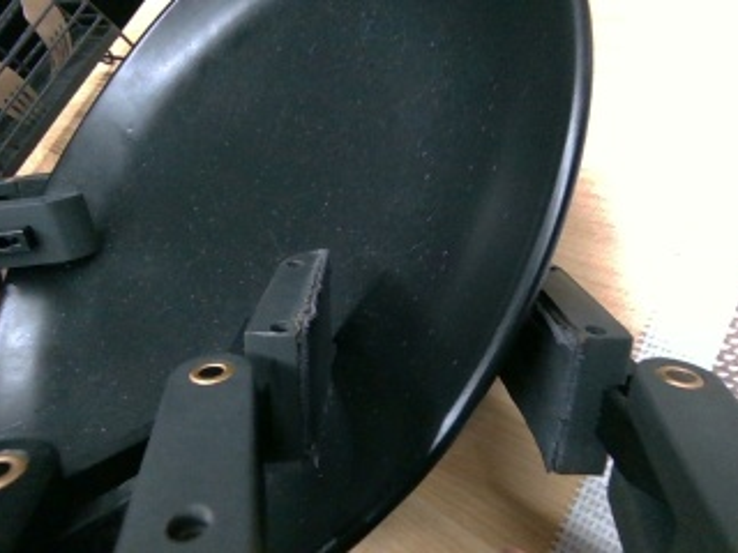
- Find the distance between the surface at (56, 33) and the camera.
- 13.0 in
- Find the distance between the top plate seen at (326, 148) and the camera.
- 6.4 in
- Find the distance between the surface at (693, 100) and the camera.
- 5.2 in
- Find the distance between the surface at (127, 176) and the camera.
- 8.2 in
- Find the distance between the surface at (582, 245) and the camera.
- 5.1 in
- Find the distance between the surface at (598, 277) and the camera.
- 4.9 in
